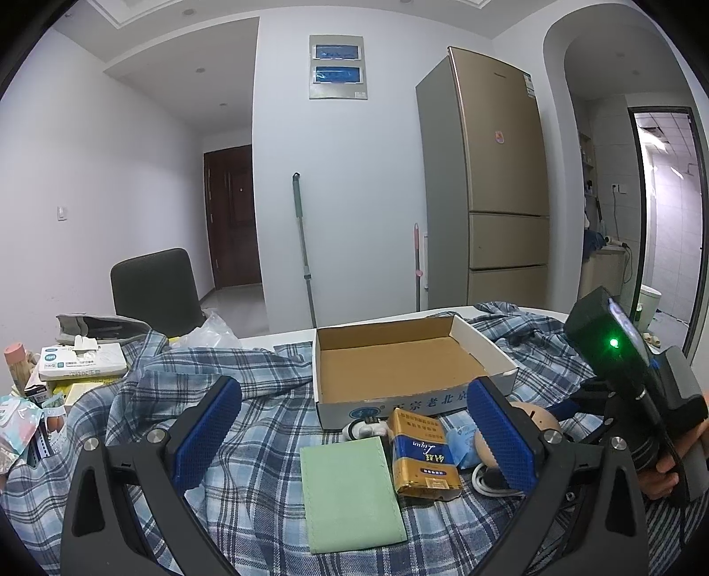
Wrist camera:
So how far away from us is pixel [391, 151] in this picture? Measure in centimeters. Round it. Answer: Close to 136 centimeters.
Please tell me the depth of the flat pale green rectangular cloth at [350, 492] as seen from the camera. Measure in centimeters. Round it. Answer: Close to 17 centimeters.
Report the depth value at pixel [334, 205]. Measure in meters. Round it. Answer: Pixel [334, 205] sits about 1.40 meters away.
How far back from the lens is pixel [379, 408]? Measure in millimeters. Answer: 260 millimeters or so.
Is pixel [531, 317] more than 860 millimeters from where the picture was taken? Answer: no
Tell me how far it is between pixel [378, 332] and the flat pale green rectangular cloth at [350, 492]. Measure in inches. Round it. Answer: About 11 inches.
